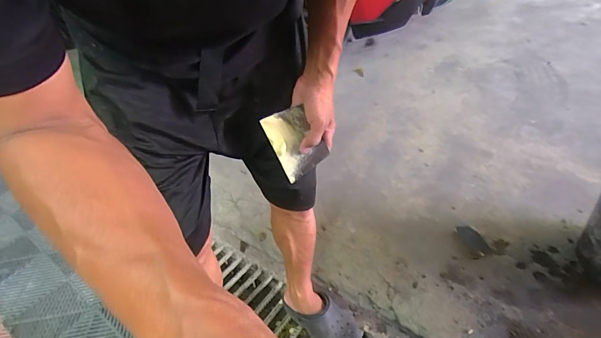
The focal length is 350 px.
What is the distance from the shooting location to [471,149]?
1.513 meters

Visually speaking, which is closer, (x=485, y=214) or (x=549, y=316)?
(x=549, y=316)

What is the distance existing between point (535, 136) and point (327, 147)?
53.82 inches

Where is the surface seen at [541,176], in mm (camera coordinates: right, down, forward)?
(911, 27, 1329)

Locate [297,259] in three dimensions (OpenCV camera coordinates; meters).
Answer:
(-0.007, 0.226, 0.873)

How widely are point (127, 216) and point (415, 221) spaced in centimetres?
112.3

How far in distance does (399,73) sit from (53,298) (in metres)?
2.102

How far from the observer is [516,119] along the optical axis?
1713 millimetres

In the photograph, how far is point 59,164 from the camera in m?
0.238

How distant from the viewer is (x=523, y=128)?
162.9cm

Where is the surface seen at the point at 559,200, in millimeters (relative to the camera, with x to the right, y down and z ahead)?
(906, 111, 1230)

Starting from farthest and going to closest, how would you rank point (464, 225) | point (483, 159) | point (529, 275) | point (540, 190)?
point (483, 159) → point (540, 190) → point (464, 225) → point (529, 275)

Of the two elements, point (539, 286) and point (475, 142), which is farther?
point (475, 142)

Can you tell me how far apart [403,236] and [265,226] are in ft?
1.605

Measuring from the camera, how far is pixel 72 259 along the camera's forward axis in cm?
21.9

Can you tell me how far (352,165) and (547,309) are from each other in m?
0.794

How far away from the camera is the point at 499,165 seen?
1.402 m

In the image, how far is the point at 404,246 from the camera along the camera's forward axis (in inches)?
44.75

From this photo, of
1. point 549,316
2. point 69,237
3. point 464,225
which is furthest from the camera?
point 464,225

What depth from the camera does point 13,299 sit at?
1.158m

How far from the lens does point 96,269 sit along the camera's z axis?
0.705ft

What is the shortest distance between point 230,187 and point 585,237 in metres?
1.222

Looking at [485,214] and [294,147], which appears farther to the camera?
[485,214]
